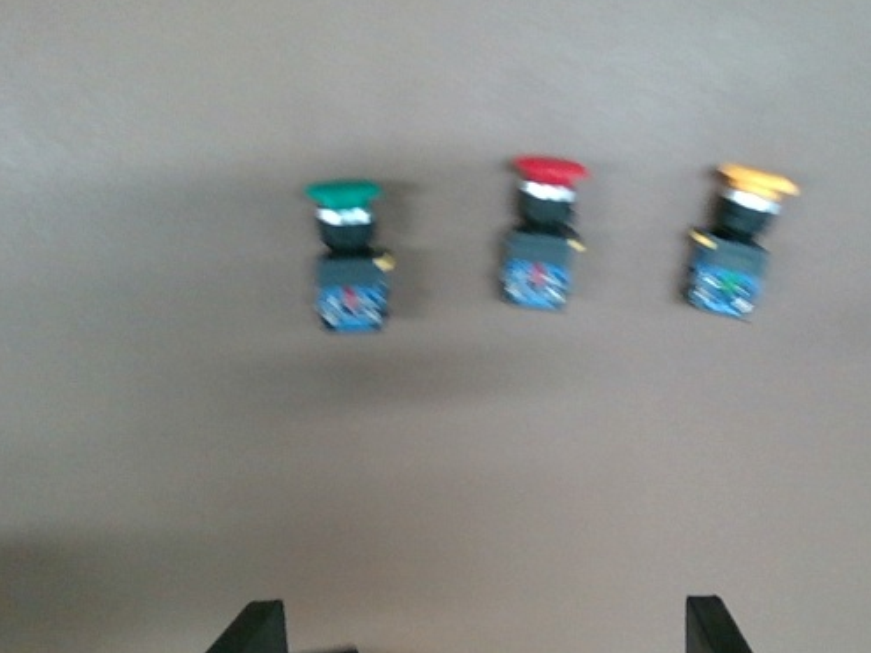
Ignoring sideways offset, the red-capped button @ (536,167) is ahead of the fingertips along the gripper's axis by 19.7 centimetres.
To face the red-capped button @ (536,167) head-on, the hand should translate 1.5 centimetres right and 13.7 centimetres up.
